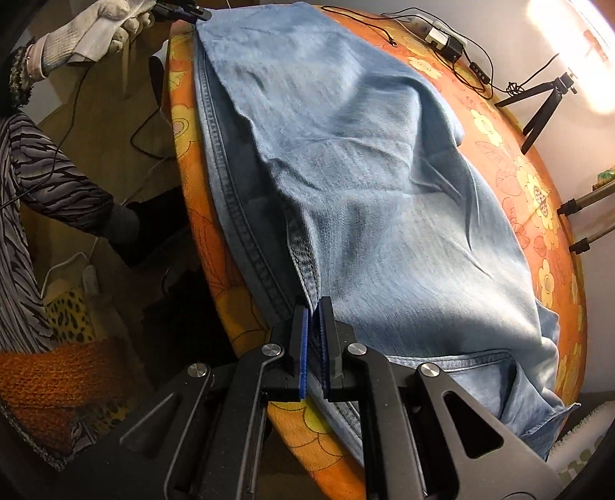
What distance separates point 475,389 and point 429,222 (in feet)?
0.462

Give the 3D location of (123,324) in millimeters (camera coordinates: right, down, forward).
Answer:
(-487, 210, 465)

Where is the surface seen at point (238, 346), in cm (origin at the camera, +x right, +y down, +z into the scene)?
(-4.0, 5.9, 12.5)

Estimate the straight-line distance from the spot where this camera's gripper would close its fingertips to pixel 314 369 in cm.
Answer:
3.4

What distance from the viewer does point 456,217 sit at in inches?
6.87

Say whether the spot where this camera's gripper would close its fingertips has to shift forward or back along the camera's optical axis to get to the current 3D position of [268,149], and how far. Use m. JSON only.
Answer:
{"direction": "forward", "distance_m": 0.028}

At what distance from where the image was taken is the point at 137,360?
0.443 metres

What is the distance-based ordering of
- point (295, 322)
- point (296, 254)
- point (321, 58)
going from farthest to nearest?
1. point (321, 58)
2. point (296, 254)
3. point (295, 322)

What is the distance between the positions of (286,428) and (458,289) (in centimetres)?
15.0

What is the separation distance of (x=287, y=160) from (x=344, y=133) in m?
0.056

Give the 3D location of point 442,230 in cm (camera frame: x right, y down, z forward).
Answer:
(10.8, -1.1, 16.8)

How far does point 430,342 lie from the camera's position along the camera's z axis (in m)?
0.136

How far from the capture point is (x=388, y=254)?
0.155 m

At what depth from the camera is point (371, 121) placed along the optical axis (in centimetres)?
17.1

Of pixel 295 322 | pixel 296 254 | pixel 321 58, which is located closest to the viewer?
pixel 295 322

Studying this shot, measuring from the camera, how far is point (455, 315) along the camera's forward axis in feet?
0.444

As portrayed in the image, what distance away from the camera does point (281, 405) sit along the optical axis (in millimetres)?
115

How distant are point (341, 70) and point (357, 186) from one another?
171 mm

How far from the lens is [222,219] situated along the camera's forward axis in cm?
14.3

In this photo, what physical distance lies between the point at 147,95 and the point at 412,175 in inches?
41.26

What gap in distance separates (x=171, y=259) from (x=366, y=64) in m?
0.575

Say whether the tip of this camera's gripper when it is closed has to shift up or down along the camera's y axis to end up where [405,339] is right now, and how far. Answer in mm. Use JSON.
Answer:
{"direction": "down", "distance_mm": 23}

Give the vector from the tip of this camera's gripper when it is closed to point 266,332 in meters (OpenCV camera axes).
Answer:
(-0.025, 0.014, 0.000)

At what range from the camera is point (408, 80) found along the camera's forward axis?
19.5 cm

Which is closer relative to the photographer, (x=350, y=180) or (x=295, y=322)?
(x=295, y=322)

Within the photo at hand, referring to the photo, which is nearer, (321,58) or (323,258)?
(323,258)

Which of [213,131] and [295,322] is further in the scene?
[213,131]
